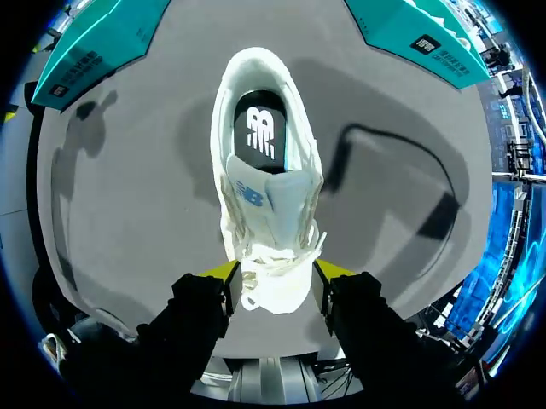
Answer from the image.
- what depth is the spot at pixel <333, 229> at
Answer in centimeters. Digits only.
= 24.3
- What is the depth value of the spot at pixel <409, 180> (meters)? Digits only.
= 0.246
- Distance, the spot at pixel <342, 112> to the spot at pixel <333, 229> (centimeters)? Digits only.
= 16.9
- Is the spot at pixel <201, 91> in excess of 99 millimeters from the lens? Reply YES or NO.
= YES
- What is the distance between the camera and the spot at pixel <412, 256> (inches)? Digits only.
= 10.3
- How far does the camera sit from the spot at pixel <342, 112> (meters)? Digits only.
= 0.227
